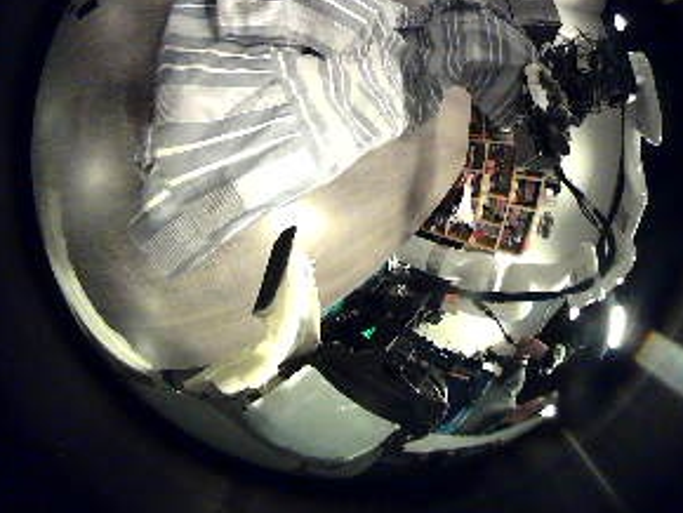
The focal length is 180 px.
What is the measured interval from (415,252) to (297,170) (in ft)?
1.614

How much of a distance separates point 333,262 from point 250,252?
0.397ft

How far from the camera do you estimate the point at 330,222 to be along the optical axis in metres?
0.229

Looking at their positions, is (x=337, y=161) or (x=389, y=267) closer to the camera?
(x=337, y=161)

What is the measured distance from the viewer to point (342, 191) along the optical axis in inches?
8.53

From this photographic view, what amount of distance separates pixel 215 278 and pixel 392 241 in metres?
0.310

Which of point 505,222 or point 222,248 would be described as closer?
point 222,248

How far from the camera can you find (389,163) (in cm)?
25.4

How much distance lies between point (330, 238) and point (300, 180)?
5.07 inches

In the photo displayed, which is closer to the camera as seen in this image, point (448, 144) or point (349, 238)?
point (349, 238)

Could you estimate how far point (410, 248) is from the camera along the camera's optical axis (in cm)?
54.5

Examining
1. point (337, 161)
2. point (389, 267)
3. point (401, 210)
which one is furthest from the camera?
point (389, 267)

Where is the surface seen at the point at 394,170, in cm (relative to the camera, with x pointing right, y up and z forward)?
(9.2, 13.9, 27.2)

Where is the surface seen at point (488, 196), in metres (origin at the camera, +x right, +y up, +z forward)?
(1.863, 0.530, 1.781)

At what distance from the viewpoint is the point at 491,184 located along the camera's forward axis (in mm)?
1796

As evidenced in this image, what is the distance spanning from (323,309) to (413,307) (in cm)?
33.9

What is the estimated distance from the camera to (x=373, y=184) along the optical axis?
250mm

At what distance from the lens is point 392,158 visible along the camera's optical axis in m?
0.252

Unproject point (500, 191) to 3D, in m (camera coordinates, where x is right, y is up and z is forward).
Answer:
(2.040, 0.556, 1.713)

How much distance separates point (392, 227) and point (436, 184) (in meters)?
0.245

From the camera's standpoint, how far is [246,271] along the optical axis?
18.6 cm

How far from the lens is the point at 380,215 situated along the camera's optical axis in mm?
299

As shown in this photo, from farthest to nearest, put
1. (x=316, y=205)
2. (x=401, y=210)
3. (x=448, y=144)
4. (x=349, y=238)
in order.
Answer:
(x=448, y=144)
(x=401, y=210)
(x=349, y=238)
(x=316, y=205)
